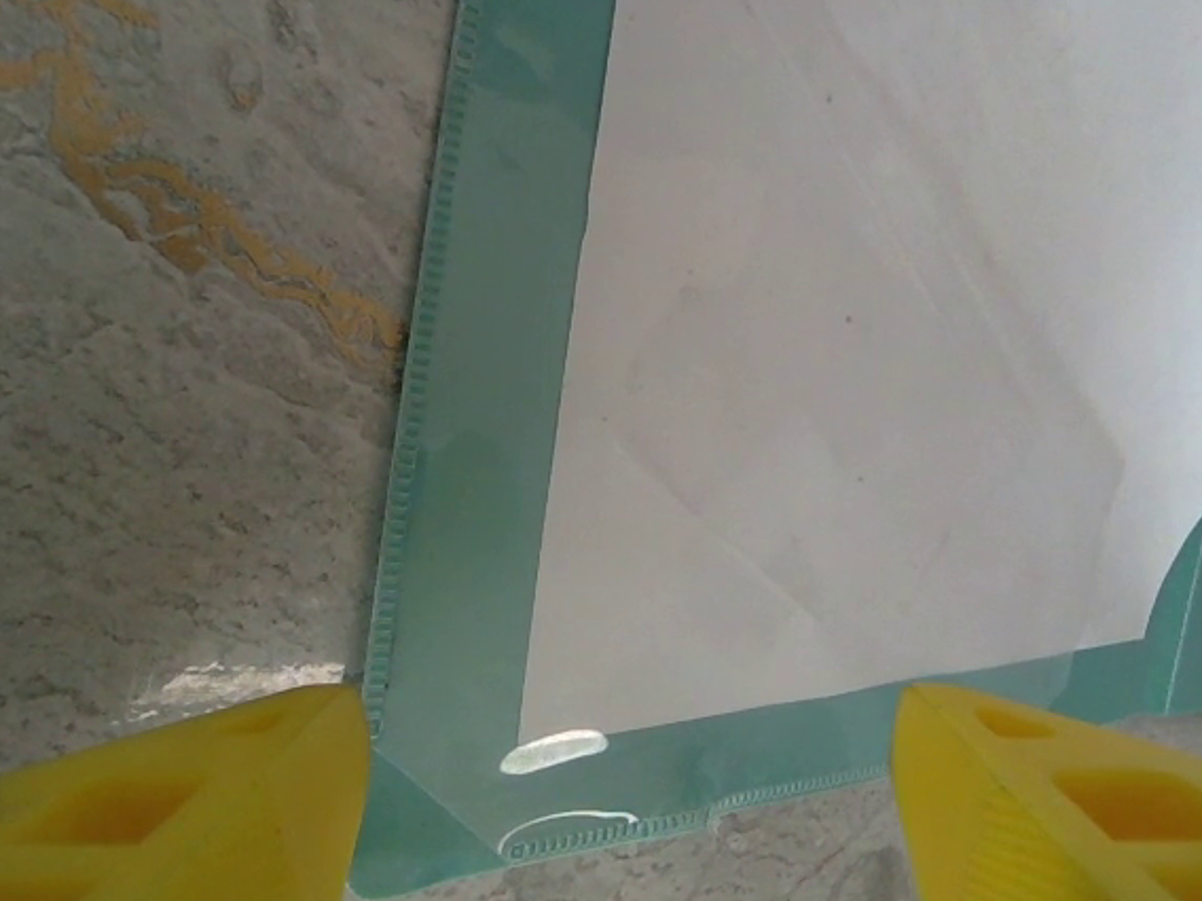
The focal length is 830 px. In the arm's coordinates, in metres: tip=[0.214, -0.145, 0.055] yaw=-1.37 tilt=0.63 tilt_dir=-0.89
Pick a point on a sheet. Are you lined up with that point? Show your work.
Sheet: pixel (925, 358)
Spot straight below the gripper: (480, 605)
Offset right in the image: about 0.101 m
Offset up in the image: about 0.033 m
Image right, in the arm's axes = (cos(yaw), sin(yaw)) = (cos(-1.37), sin(-1.37)) = (0.199, -0.980)
Image up, in the arm's axes = (-sin(yaw), cos(yaw)) = (0.980, 0.199)
Move = offset right * image right + offset up * image up = 0.101 * (0.199, -0.980) + 0.033 * (0.980, 0.199) = (0.052, -0.092) m
Goal = tip + move = (0.214, -0.145) + (0.052, -0.092) = (0.266, -0.237) m
Distance to move = sqrt(0.052^2 + (-0.092)^2) = 0.106 m
Lined up (within 0.02 m)? 0.106 >= 0.02, so no
